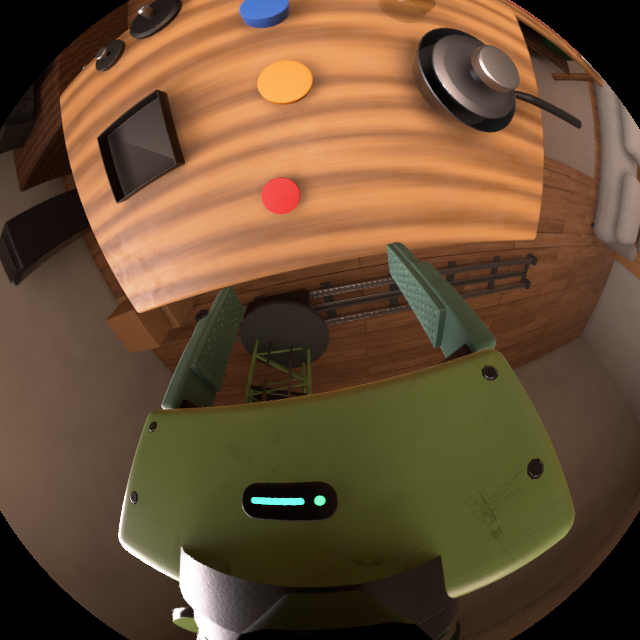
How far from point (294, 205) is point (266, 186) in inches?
1.96

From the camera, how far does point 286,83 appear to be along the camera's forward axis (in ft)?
0.560

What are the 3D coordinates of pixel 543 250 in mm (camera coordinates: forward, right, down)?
(1133, 1854, -577)

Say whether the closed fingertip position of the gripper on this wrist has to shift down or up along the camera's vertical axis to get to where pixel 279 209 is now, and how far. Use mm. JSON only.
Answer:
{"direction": "up", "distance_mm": 133}

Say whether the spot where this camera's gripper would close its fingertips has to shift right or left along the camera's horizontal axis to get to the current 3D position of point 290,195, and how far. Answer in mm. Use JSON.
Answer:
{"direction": "left", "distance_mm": 35}

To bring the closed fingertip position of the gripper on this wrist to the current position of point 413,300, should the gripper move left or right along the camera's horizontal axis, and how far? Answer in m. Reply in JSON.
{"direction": "right", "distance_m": 0.054}

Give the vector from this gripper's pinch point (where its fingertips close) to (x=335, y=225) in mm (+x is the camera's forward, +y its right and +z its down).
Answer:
(179, 30, -118)

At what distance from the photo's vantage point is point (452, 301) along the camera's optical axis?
0.251 feet

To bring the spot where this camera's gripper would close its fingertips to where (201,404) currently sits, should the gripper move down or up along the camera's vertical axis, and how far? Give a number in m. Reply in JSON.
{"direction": "down", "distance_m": 0.066}

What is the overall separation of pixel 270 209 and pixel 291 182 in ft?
0.165

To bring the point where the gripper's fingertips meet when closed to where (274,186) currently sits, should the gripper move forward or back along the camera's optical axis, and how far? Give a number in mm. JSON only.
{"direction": "forward", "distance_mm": 128}

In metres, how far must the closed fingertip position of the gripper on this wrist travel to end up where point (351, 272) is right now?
1.161

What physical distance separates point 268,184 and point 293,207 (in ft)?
0.165

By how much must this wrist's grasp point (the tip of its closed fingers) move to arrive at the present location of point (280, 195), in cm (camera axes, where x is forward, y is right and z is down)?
(13.7, -4.9, -14.9)

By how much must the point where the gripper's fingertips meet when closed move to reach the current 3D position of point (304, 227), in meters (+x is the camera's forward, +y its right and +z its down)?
(0.179, -0.017, -0.114)

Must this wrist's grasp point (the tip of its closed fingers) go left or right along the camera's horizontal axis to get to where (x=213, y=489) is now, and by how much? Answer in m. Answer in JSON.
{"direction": "left", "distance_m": 0.017}

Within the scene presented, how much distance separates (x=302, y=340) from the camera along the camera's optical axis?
122.1 centimetres

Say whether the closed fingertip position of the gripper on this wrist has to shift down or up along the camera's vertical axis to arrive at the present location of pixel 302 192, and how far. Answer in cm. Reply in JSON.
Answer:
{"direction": "up", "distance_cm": 15.7}

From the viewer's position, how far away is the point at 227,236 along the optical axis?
1.050 ft

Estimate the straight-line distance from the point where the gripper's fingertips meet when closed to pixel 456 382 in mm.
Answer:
116
